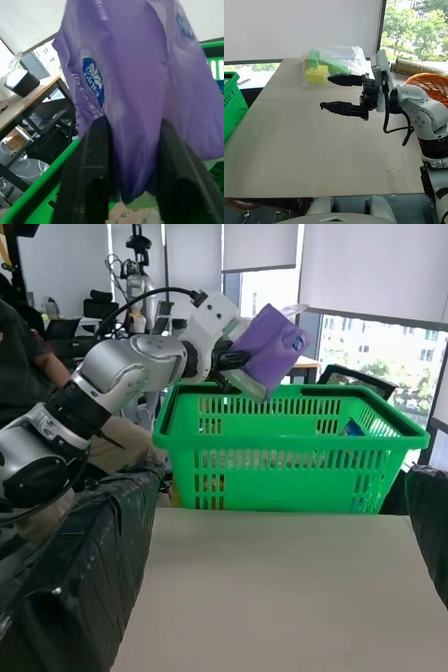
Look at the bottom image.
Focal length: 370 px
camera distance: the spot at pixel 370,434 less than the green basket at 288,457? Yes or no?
No.
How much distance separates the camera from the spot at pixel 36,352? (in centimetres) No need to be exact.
109 cm.
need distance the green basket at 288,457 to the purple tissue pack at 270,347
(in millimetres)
152 mm.
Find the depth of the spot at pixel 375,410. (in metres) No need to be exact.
0.61 m.
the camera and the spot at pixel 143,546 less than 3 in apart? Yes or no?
No.
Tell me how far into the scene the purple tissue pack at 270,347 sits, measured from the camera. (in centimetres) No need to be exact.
50 cm.
